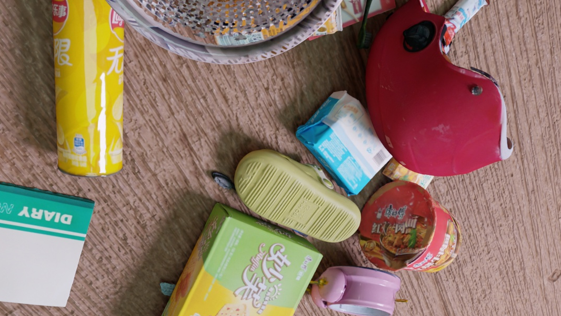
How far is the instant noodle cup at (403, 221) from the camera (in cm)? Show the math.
Edge pixels: (358, 230), (460, 230)
True span: about 15.9 cm
Apparent span = 460 - 358 = 102 px
Focal length: about 480 px
Distance = focal length * true span / apparent span = 480 * 15.9 / 102 = 74.8 cm
